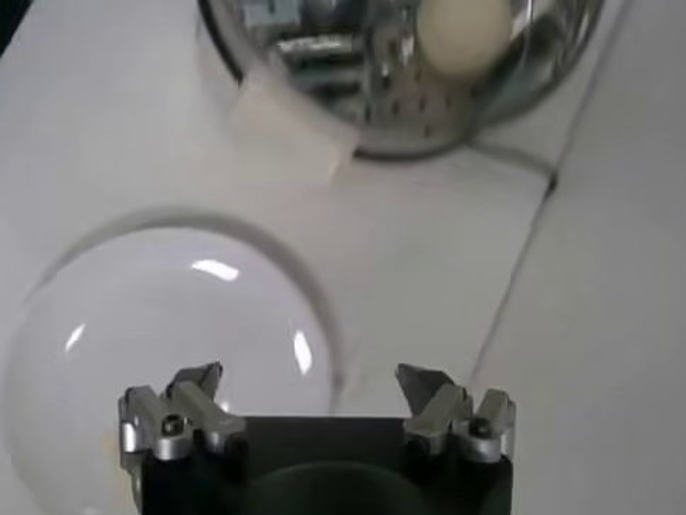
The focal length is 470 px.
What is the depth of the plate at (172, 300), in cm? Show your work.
Physical size ≈ 31.1 cm
Edges: (6, 442), (295, 284)
Size in the image = √((295 - 6)² + (442 - 284)²) = 329 px
Distance from the camera = focal length × physical size / size in the image = 470 × 31.1 / 329 = 44.4 cm
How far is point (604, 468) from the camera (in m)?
0.51
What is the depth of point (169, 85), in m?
0.48
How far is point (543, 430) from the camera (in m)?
0.51
